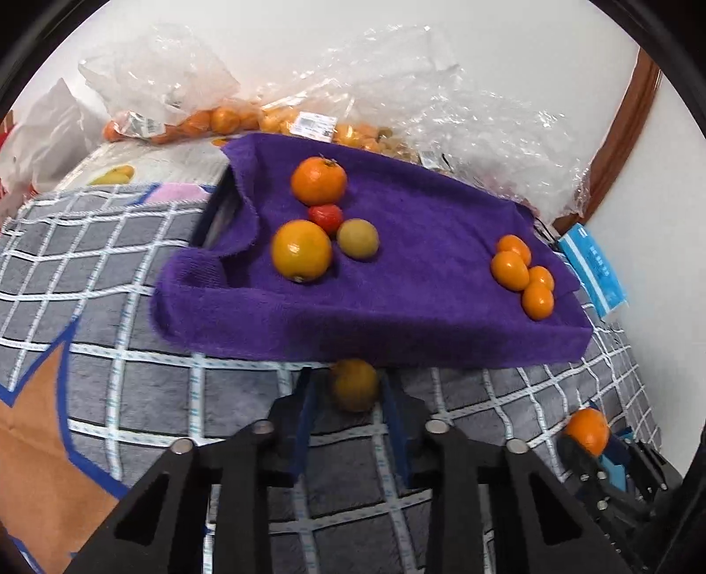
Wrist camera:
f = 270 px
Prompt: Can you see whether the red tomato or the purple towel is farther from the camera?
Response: The purple towel.

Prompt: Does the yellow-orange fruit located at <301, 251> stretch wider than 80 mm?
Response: Nope.

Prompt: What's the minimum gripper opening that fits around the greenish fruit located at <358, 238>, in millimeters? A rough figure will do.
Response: 28 mm.

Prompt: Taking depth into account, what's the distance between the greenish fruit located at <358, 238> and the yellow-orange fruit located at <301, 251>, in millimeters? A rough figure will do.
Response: 46 mm.

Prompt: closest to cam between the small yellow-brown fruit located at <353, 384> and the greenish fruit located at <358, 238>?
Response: The small yellow-brown fruit.

